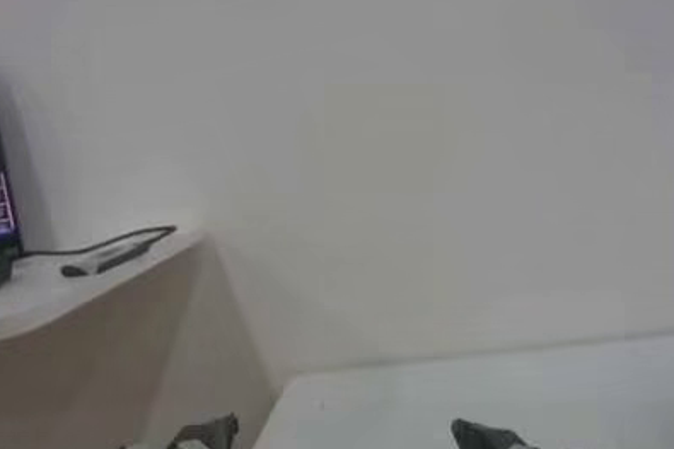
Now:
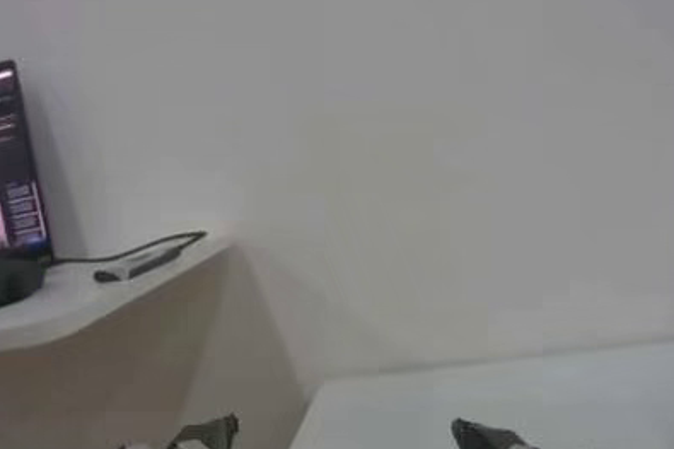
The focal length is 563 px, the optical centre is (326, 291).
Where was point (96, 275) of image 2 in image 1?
[63, 269]
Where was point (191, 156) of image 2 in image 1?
[163, 150]
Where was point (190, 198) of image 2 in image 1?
[161, 192]
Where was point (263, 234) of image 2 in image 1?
[234, 229]
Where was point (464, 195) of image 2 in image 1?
[431, 195]
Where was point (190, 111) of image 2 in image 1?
[161, 105]
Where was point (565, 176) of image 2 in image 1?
[528, 179]
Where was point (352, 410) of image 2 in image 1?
[318, 404]
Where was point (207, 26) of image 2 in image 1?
[179, 20]
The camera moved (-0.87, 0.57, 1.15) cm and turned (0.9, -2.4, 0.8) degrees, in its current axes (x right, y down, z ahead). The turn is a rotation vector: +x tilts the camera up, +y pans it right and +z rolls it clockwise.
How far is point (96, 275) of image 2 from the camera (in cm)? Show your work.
Same point in image 1: (63, 269)
Lens distortion: small
With the camera's turn undone = (63, 269) rotated by (-0.9, 2.4, -0.8) degrees = (91, 282)
Shift in y = 282 - 275 = 7 px, too small to triangulate
Depth ~ 47.6 cm
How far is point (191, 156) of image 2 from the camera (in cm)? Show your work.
Same point in image 1: (163, 150)
Lens distortion: small
With the camera's turn undone = (163, 150) rotated by (-0.9, 2.4, -0.8) degrees = (187, 163)
Shift in y = 163 - 156 = 7 px, too small to triangulate
Depth ~ 68.6 cm
